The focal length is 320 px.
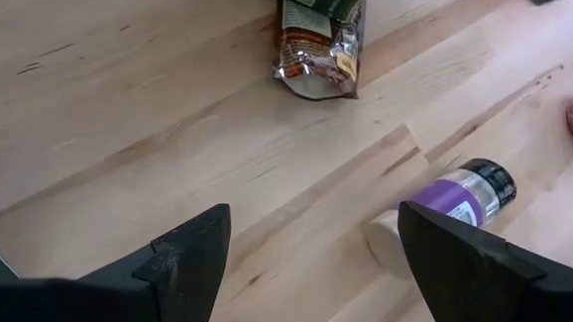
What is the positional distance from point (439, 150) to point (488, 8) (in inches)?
6.86

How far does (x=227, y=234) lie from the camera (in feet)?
0.348

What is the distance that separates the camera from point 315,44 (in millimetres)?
239

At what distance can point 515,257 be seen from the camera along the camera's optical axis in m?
0.066

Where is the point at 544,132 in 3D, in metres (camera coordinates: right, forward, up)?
(0.267, 0.334, 0.030)

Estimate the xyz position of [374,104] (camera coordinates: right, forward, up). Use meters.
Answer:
(0.073, 0.271, 0.048)

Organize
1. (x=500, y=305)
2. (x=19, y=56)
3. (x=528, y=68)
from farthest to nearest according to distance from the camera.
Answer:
(x=528, y=68), (x=19, y=56), (x=500, y=305)

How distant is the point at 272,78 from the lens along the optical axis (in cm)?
24.4

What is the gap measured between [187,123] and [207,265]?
0.152 m

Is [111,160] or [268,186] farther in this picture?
[268,186]

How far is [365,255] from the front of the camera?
0.247 metres

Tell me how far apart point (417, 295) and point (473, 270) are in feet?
0.703

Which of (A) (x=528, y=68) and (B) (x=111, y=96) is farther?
(A) (x=528, y=68)

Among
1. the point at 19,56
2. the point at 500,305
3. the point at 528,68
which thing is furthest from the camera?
the point at 528,68

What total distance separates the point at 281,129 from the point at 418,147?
12.5 centimetres

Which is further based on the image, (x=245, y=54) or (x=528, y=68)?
(x=528, y=68)

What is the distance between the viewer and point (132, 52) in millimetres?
214

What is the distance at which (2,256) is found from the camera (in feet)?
0.575

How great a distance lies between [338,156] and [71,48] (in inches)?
7.82

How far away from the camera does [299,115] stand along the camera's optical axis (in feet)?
0.812

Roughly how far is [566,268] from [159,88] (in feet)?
0.723

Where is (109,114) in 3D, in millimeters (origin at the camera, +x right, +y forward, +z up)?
(-114, 204, 30)

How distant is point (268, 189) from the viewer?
231 mm
